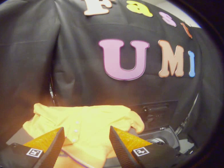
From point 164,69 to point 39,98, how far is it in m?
0.795

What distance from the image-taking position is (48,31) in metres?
0.343

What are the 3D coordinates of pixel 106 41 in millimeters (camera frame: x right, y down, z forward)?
(-18, -295, 518)

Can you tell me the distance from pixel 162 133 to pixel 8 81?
32.42 inches

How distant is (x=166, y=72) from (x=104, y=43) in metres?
0.471

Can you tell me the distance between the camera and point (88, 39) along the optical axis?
0.507m

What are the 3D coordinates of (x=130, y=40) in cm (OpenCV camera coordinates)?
(13.5, -30.5, 52.4)

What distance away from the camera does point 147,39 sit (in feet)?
1.715

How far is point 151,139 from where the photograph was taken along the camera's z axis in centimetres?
41.3

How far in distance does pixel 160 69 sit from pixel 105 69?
1.246ft

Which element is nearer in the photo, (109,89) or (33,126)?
(33,126)

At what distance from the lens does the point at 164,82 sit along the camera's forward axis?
625mm

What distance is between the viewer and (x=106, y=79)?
1.969 feet

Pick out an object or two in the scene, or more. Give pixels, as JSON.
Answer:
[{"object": "yellow shirt", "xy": [86, 123]}]

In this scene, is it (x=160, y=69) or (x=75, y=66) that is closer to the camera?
(x=75, y=66)

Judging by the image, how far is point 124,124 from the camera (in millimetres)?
254

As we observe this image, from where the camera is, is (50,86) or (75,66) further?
(75,66)

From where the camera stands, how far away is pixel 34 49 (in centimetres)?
28.9
